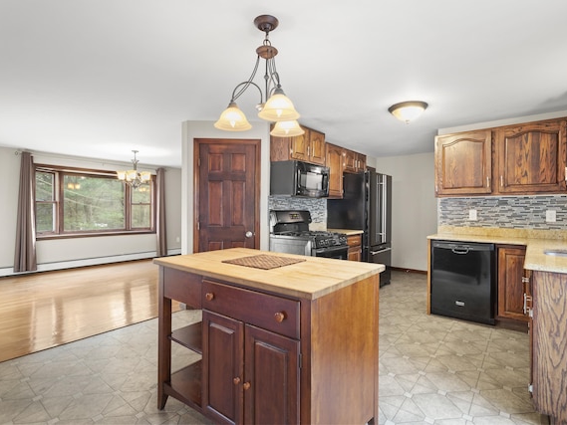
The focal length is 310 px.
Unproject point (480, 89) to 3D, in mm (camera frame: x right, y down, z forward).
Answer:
(1755, -1099, 2793)

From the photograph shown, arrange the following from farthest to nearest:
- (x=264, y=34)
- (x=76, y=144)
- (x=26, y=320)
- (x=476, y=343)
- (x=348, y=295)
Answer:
(x=76, y=144) > (x=26, y=320) > (x=476, y=343) > (x=264, y=34) > (x=348, y=295)

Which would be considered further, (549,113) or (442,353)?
(549,113)

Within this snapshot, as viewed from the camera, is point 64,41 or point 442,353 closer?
point 64,41

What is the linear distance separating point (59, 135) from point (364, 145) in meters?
4.65

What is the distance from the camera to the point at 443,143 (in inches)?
150

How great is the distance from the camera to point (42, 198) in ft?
19.4

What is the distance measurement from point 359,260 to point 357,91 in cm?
254

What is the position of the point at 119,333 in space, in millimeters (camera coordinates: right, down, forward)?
(-1600, 1183, 3055)

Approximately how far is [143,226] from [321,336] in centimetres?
715

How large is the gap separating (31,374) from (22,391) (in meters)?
0.24

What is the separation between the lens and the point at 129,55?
7.34 ft

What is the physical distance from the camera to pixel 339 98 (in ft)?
9.92

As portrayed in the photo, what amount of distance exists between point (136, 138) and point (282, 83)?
122 inches

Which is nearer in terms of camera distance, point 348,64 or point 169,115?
point 348,64

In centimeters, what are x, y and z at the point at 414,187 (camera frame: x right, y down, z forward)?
(243, -46, 584)

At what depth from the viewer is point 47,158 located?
18.9 feet

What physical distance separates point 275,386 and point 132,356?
1.83 metres

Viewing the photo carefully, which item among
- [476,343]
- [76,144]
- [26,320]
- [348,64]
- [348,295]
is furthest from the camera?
[76,144]

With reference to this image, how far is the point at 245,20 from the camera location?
1.80m

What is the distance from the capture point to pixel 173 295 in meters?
1.82

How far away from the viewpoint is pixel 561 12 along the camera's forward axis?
1.72m

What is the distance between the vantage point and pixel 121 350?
2.70 m
